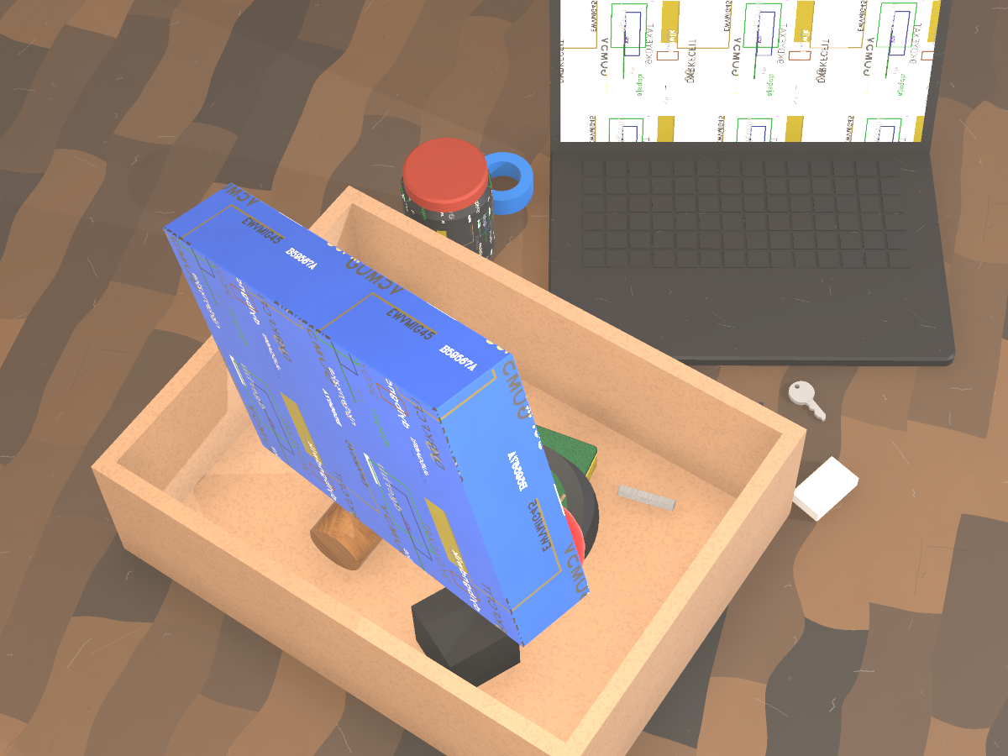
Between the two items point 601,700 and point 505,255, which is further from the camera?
point 505,255

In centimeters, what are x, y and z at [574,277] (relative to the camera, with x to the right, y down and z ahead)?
(5.7, -8.1, 153.6)

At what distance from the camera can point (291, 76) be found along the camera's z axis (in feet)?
5.513

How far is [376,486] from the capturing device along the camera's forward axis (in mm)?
1215

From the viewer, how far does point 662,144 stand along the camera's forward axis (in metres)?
1.602

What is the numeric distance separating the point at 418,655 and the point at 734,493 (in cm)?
31.1

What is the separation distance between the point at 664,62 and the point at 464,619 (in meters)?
0.510

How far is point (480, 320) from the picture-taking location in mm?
1462

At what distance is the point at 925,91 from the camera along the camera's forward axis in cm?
156.1

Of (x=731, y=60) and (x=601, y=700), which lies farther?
(x=731, y=60)

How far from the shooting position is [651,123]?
158.9 centimetres

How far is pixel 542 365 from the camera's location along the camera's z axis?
145.7cm

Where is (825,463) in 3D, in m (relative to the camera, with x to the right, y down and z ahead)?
(0.242, 0.064, 1.433)

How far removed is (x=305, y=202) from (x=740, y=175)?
36.6cm

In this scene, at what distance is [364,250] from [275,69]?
277mm

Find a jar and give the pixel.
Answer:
[450,192]

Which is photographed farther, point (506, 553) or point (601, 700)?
point (601, 700)

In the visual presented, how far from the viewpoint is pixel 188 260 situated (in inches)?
49.09

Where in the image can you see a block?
[462,638]
